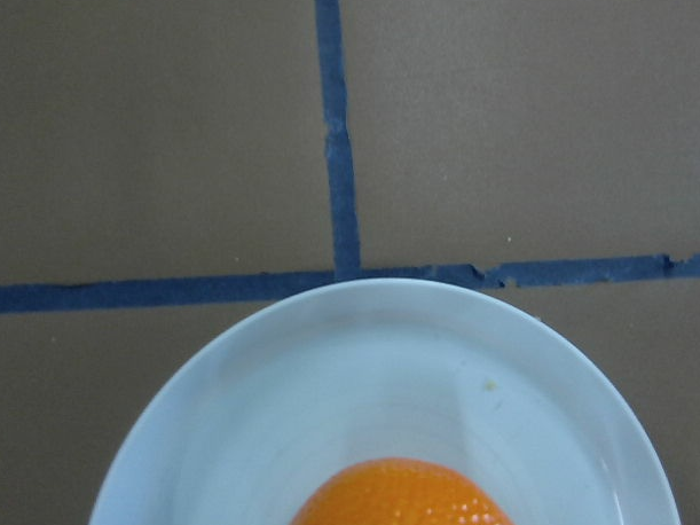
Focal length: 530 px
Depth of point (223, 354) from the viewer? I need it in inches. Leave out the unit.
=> 6.7
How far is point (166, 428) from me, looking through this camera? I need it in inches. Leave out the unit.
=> 6.6
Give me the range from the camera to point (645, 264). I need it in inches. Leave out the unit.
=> 8.0
